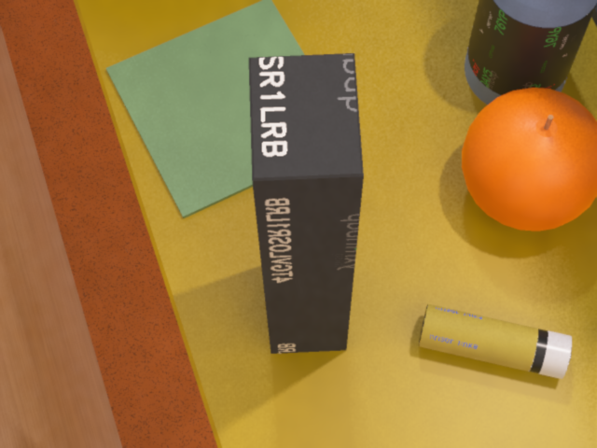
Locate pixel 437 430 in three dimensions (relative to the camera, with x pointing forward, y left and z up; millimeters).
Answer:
(532, -66, -98)

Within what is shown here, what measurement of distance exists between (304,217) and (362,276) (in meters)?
0.170

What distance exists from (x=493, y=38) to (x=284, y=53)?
0.397 ft

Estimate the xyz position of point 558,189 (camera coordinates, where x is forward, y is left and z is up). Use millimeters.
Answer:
(522, -121, 16)

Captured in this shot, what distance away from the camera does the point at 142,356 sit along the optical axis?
1.342 metres

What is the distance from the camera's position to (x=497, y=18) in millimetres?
537

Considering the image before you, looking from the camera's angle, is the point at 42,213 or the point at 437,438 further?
the point at 42,213

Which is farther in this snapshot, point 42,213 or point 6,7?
point 6,7

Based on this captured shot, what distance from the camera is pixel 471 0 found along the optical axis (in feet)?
2.067

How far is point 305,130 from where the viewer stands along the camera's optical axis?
378 millimetres

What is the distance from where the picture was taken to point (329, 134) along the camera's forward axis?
37.7cm

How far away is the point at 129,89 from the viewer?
1.987 feet

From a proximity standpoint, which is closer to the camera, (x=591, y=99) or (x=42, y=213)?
(x=591, y=99)

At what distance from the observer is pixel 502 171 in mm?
526

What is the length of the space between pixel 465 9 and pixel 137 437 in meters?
0.818

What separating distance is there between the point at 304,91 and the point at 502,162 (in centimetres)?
17.0

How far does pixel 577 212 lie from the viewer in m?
0.538
